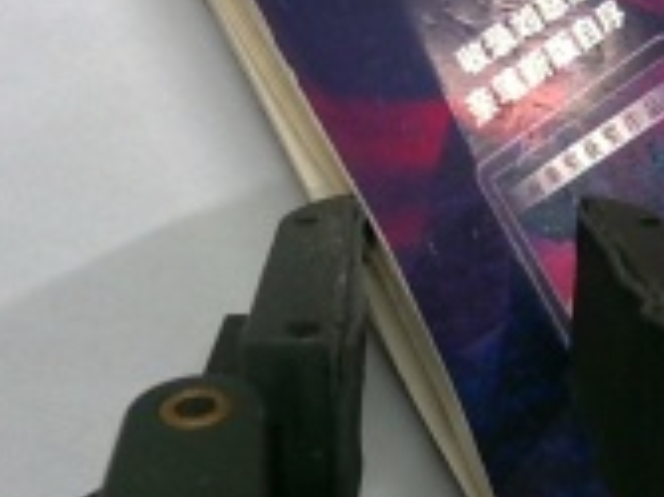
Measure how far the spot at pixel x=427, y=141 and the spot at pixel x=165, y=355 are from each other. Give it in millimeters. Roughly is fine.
43 millimeters
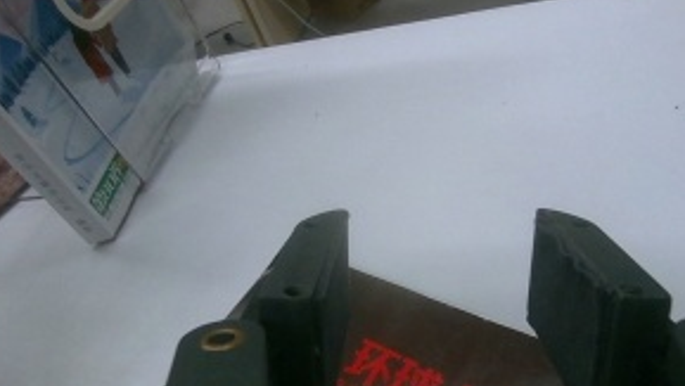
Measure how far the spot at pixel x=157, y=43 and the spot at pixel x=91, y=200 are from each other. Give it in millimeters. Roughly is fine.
136 millimeters
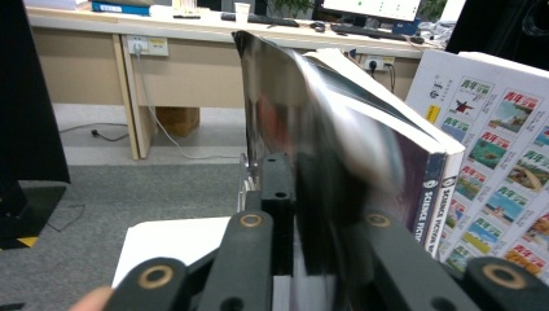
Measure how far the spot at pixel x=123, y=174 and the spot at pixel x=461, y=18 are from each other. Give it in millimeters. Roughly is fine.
1764 millimeters
